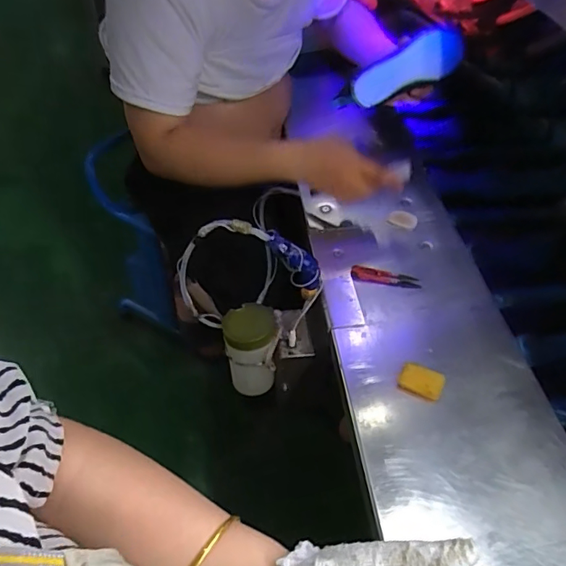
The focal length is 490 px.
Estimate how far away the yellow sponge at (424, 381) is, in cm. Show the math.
Endpoints: (399, 373), (442, 390)
Physical size ≈ 5.7 cm
Size in the image = sqrt((442 - 399)^2 + (390 - 373)^2) = 46 px
Distance = focal length * physical size / size in the image = 490 * 5.7 / 46 = 60.7 cm
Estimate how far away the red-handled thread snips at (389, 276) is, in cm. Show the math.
Endpoints: (350, 272), (419, 284)
Physical size ≈ 10.3 cm
Size in the image = sqrt((419 - 350)^2 + (284 - 272)^2) = 70 px
Distance = focal length * physical size / size in the image = 490 * 10.3 / 70 = 72.1 cm
